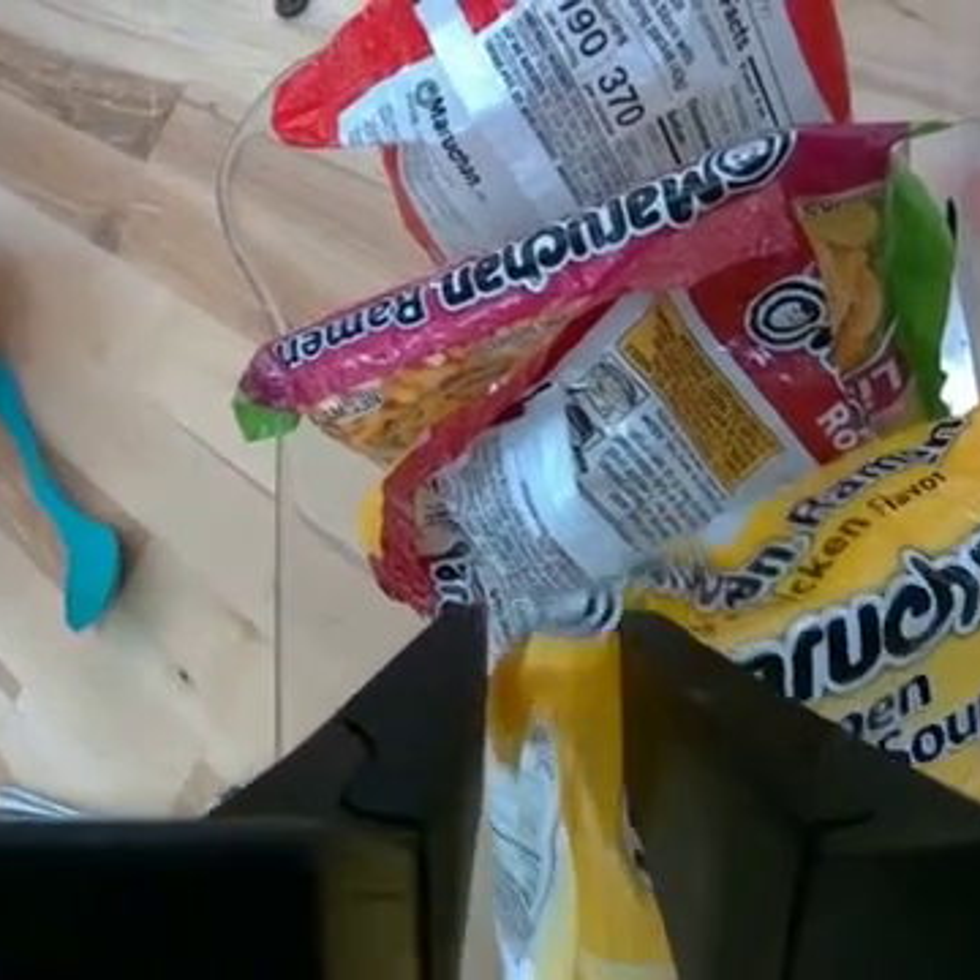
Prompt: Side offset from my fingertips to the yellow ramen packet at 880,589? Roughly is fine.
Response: Probably 5 cm right.

